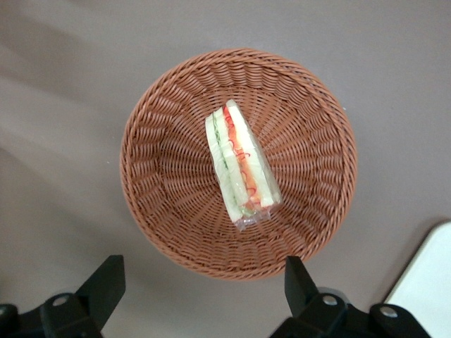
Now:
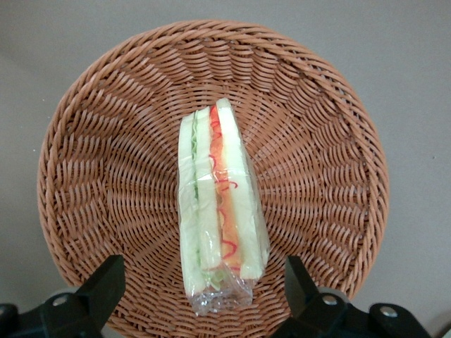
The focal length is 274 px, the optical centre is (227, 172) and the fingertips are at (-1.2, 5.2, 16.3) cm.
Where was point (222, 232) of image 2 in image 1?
[246, 183]
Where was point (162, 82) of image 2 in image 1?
[186, 97]
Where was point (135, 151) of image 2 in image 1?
[177, 148]
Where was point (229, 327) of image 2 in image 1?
[265, 255]
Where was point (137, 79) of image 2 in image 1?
[170, 99]
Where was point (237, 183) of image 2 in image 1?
[250, 153]
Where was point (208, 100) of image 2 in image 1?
[220, 102]
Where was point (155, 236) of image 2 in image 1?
[202, 204]
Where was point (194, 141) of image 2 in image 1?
[217, 133]
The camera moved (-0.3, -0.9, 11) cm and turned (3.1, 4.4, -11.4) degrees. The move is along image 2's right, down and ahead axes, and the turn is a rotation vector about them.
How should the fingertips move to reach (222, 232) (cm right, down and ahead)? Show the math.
Same point in image 1: (246, 183)
Lens distortion: small
With the camera's turn undone = (246, 183) rotated by (-3.1, -4.4, 11.4) degrees = (221, 199)
Parallax in y = 199 − 232 = -33 px
Pixels from centre = 199 − 172 = 27 px
Depth = (focal length × move down − pixels from centre × move ahead) ÷ parallax = (274 × (-0.9) − 27 × 11) ÷ (-33) = (-246.6 − 297) ÷ (-33) = -543.6 ÷ (-33) = 16.5 cm
Right of the camera = (x − centre x) × depth ÷ focal length = (222 − 227) × 16.5 ÷ 274 = -0.3 cm
Down from the camera = (y − centre y) × depth ÷ focal length = (232 − 172) × 16.5 ÷ 274 = 3.6 cm
From the fingertips = (right, down, depth) − fingertips = (-0.3, 3.6, 16.5) − (-1.2, 5.2, 16.3) = (0.9, -1.6, 0.2) cm
Between the fingers? maybe
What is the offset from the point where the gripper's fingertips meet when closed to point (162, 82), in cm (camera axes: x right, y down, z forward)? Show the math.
Same point in image 1: (186, 97)
Lens distortion: small
With the camera's turn undone = (186, 97) rotated by (-3.1, -4.4, 11.4) degrees = (179, 103)
Parallax in y = 103 − 82 = 21 px
Pixels from centre = 103 − 172 = -69 px
Depth = (focal length × move down − pixels from centre × move ahead) ÷ parallax = (274 × (-0.9) − (-69) × 11) ÷ 21 = (-246.6 − (-759)) ÷ 21 = 512.4 ÷ 21 = 24.4 cm
Right of the camera = (x − centre x) × depth ÷ focal length = (162 − 227) × 24.4 ÷ 274 = -5.8 cm
Down from the camera = (y − centre y) × depth ÷ focal length = (82 − 172) × 24.4 ÷ 274 = -8.0 cm
From the fingertips = (right, down, depth) − fingertips = (-5.8, -8.0, 24.4) − (-1.2, 5.2, 16.3) = (-4.6, -13.2, 8.1) cm
Between the fingers? no
